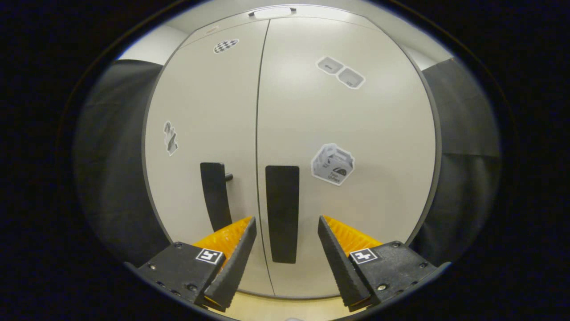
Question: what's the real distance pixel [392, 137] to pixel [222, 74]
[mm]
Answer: 242 mm.

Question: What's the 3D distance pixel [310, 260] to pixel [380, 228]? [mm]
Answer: 116 mm.

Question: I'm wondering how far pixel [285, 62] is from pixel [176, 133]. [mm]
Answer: 196 mm.

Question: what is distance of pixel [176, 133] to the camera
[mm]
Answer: 171 mm.

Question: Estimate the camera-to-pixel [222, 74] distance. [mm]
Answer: 152 mm.

